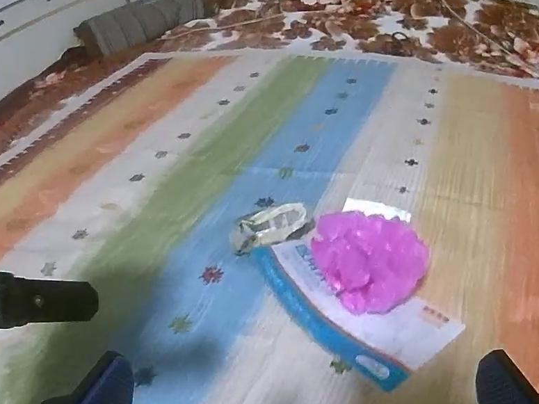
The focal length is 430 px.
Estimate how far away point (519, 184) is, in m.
0.463
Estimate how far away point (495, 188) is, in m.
0.459
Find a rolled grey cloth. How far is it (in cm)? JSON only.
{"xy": [142, 24], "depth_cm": 106.4}
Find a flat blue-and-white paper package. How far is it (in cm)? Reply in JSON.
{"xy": [364, 325], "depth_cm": 33.7}
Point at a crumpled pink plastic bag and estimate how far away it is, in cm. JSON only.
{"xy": [370, 261], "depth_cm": 31.3}
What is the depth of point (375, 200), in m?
0.458
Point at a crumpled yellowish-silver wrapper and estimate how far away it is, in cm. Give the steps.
Pixel: (270, 226)
Opposite edges: (229, 238), (310, 213)
Span in the image = √((310 − 229)² + (238 − 213)²) = 85 px
Physical span ≈ 8.5 cm
Depth = focal length × physical span / span in the image = 430 × 8.5 / 85 = 43.0 cm
